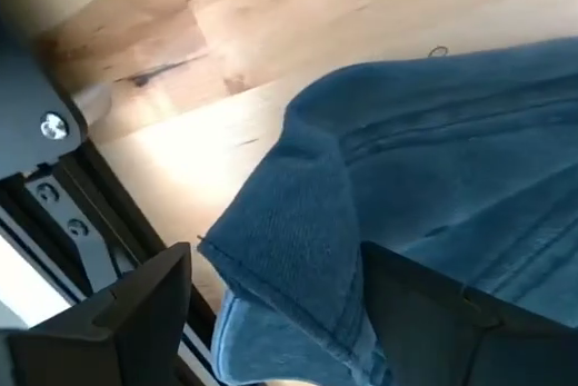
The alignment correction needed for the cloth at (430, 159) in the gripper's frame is 54 mm to the right and 26 mm up.
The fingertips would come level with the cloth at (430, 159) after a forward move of 24 mm.
